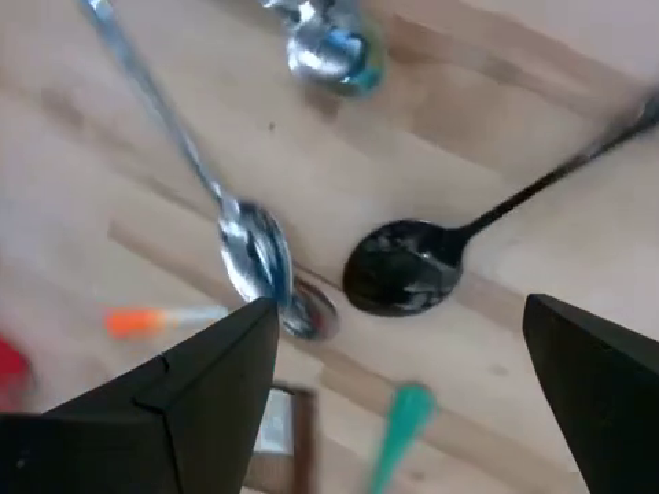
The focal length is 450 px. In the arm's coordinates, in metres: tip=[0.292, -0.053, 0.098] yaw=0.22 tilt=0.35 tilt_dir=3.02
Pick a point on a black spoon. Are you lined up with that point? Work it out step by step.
Black spoon: pixel (404, 264)
Where the gripper would land: (468, 230)
Gap right in the image ≈ -0.027 m
Gap up in the image ≈ -0.015 m
Image right, in the arm's axes = (cos(yaw), sin(yaw)) = (cos(0.22), sin(0.22)) = (0.976, 0.218)
Image up, in the arm's axes = (-sin(yaw), cos(yaw)) = (-0.218, 0.976)
Move = gap right × image right + gap up × image up = -0.027 × (0.976, 0.218) + (-0.015) × (-0.218, 0.976) = (-0.023, -0.021) m
Target = tip + move = (0.292, -0.053) + (-0.023, -0.021) = (0.269, -0.074) m
Distance to move = √((-0.023)² + (-0.021)²) = 0.031 m
Lined up (within 0.02 m)? 0.031 ≥ 0.02, so no
